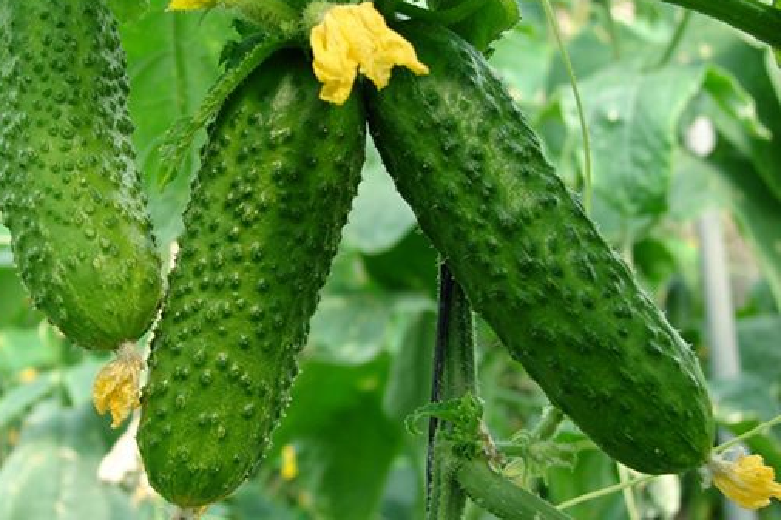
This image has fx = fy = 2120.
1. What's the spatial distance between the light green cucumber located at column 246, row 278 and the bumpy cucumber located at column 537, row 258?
3 in.
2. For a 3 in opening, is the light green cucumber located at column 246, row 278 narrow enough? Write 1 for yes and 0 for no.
1
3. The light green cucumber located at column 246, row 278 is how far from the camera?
19 in.
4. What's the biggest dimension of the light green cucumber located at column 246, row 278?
4 in.
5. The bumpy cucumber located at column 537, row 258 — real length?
5 in.
